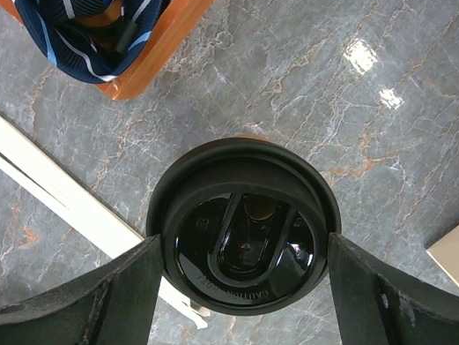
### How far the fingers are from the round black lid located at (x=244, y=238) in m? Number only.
0.002

